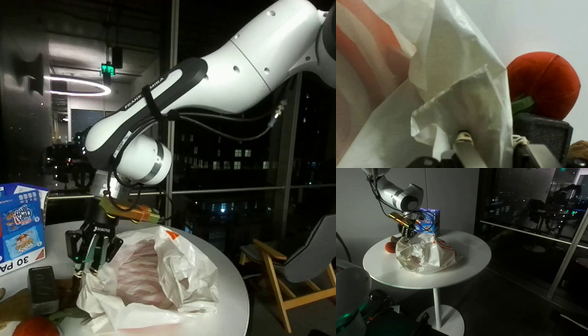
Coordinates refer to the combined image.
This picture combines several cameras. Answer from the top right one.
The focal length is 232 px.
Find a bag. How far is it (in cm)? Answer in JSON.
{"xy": [385, 150], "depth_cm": 21.7}
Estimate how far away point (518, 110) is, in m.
0.226
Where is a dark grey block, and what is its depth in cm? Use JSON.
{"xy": [541, 131], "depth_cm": 20.4}
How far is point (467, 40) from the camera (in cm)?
14.2
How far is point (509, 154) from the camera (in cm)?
14.2
